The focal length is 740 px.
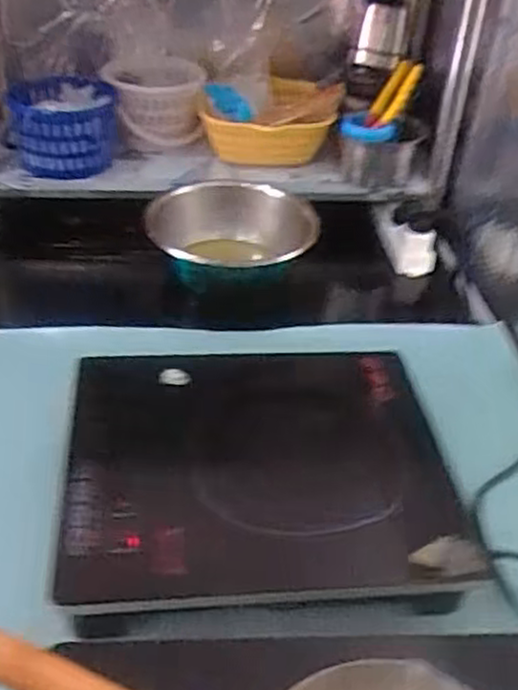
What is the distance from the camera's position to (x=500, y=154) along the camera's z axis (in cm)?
121.1

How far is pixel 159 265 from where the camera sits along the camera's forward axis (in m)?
1.23

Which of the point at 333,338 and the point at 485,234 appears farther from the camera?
the point at 485,234

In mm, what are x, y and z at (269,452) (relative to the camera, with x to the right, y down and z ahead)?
(11, 112, 783)

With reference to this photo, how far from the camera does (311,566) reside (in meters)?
0.67

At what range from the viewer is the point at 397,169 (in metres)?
1.22

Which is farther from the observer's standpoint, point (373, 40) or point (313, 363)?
point (373, 40)

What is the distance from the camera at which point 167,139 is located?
1.30 meters

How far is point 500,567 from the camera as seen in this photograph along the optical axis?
2.372 ft

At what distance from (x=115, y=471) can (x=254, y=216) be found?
1.965ft

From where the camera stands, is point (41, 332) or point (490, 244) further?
point (490, 244)

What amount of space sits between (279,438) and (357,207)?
0.62m

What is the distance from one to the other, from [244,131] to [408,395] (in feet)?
1.88

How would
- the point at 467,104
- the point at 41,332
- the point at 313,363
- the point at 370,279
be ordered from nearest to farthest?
the point at 313,363 → the point at 41,332 → the point at 467,104 → the point at 370,279

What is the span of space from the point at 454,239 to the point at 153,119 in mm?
559

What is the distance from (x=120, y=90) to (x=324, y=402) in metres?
0.71

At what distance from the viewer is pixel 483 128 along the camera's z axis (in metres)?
1.19

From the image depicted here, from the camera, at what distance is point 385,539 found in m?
0.70

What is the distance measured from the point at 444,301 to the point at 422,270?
0.07m

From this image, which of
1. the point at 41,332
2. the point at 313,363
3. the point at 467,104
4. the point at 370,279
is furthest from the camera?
the point at 370,279

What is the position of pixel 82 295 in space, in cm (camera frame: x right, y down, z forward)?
(-30.1, -8.4, 126.2)

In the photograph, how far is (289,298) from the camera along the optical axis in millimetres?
1216

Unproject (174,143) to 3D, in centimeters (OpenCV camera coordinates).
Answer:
(-15.1, -35.9, 130.7)
